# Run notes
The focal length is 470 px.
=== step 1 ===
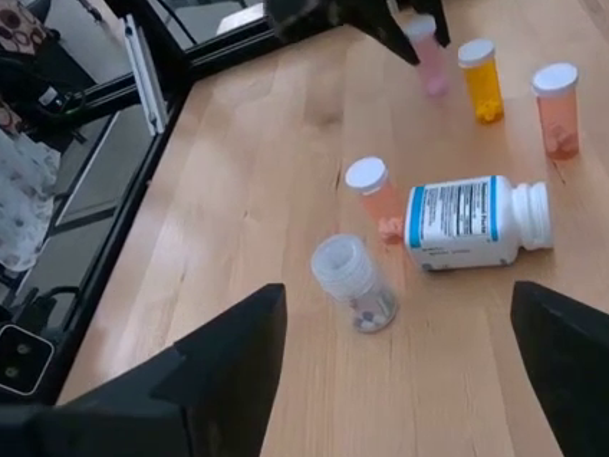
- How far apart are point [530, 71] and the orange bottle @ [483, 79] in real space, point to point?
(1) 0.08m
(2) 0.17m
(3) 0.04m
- (1)
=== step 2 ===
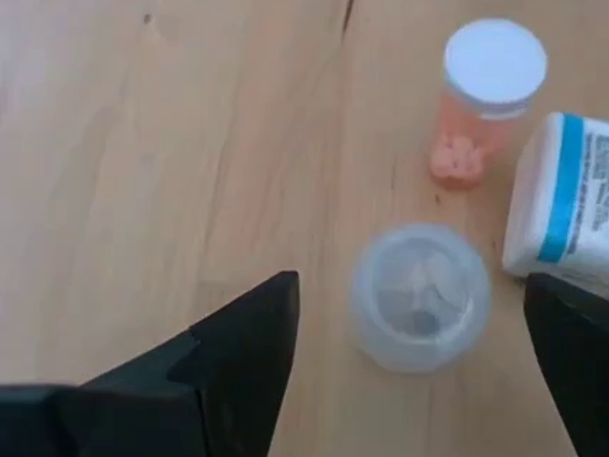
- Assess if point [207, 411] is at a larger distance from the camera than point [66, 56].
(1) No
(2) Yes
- (1)
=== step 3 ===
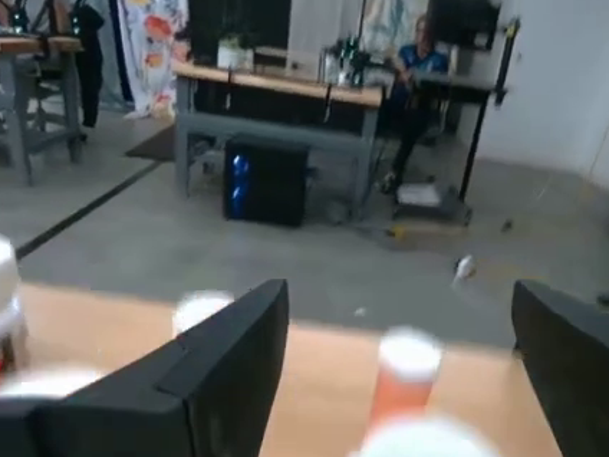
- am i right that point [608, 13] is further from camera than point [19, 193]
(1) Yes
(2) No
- (1)
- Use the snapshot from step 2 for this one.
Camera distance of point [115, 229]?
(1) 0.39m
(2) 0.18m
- (2)
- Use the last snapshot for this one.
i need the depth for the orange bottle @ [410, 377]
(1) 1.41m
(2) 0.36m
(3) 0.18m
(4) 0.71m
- (3)
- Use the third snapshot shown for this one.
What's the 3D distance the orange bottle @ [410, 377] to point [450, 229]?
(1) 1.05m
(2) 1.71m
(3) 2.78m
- (3)
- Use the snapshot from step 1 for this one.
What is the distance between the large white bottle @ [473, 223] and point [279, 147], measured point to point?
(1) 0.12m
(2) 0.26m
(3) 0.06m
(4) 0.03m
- (2)
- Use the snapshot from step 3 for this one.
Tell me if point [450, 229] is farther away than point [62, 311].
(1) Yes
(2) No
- (1)
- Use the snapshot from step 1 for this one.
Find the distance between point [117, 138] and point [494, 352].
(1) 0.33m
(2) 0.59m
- (2)
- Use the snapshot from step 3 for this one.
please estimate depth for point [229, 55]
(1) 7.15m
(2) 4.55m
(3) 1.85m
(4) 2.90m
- (4)
